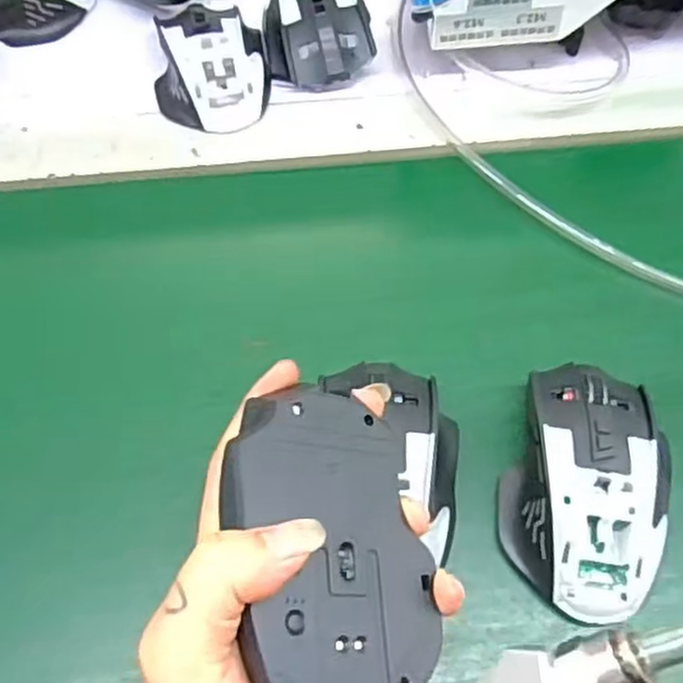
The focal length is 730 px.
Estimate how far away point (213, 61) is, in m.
0.463
